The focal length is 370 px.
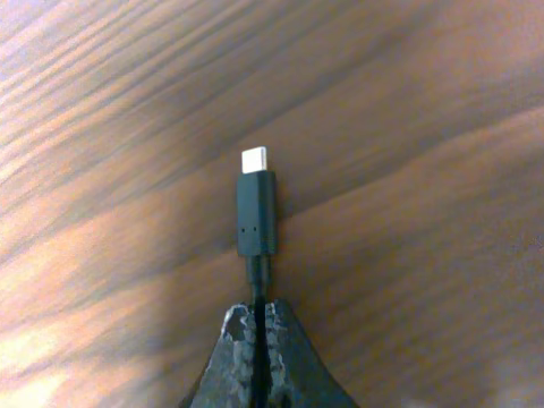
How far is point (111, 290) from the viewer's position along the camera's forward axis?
106mm

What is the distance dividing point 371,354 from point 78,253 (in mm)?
88

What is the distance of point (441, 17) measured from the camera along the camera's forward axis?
0.103m

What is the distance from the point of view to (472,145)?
9.6 centimetres

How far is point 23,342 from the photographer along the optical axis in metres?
0.108

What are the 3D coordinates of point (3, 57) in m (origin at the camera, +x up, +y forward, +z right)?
(0.053, 0.126, -0.096)

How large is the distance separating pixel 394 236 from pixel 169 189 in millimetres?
64

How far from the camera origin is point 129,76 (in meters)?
0.116

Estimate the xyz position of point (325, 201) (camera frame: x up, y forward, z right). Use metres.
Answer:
(0.001, 0.100, 0.014)

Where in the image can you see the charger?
(255, 210)

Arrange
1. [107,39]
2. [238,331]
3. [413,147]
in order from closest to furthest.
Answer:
[238,331] → [413,147] → [107,39]

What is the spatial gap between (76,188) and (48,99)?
34 mm

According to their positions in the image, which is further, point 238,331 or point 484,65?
point 484,65

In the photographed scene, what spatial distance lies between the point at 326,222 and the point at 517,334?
51mm

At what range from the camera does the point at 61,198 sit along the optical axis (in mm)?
113

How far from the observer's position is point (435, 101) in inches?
3.91

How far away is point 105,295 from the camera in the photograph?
106 mm
